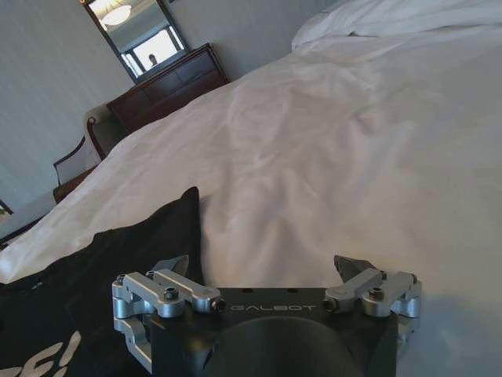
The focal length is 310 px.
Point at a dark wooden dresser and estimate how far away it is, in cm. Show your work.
Location: (198, 74)
Edges: (116, 117), (218, 62)
Span in the image = √((218 - 116)² + (117 - 62)²) = 116 px
Actual span ≈ 114.5 cm
Distance from the camera = focal length × actual span / span in the image = 310 × 114.5 / 116 = 306.0 cm
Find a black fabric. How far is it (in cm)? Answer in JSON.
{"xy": [63, 300], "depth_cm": 34.7}
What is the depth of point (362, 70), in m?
0.521
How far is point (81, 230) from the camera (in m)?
0.541
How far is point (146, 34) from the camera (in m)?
3.140
